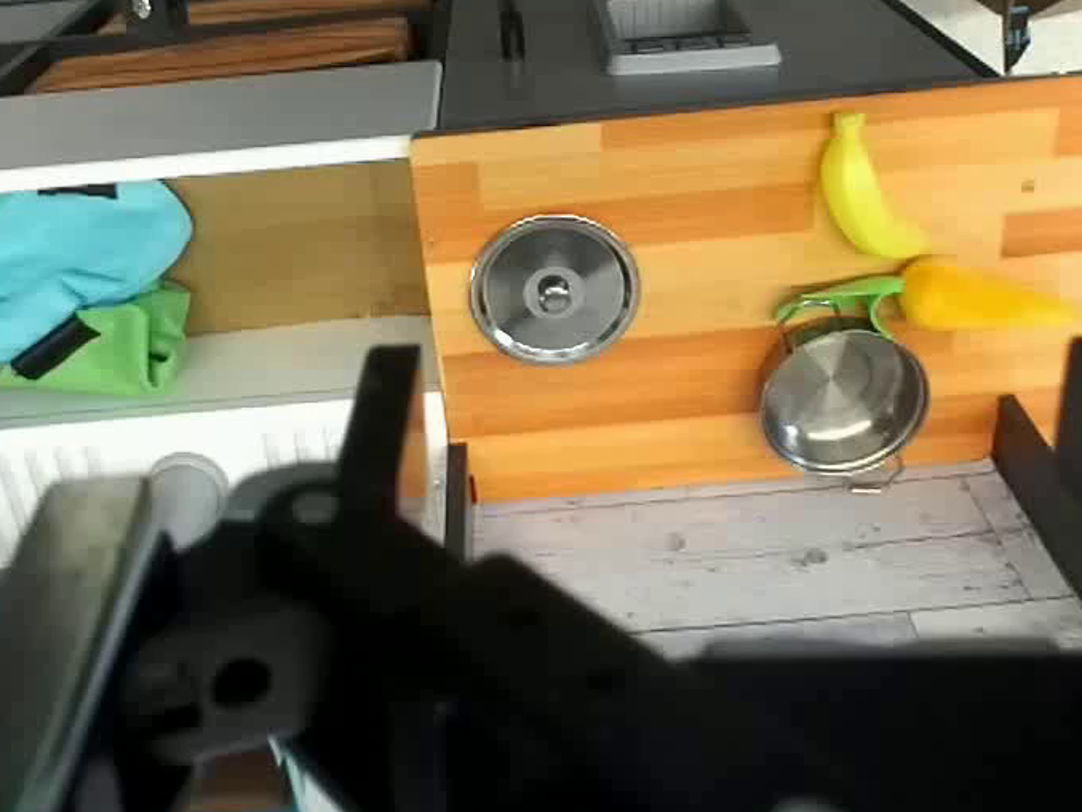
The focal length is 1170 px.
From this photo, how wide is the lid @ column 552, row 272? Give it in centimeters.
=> roughly 9.8 centimeters
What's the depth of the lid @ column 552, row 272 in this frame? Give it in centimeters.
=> Approximately 67.6 centimeters.
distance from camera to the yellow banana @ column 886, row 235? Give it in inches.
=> 25.5 inches.
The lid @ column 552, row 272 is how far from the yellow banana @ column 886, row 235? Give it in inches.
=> 7.4 inches
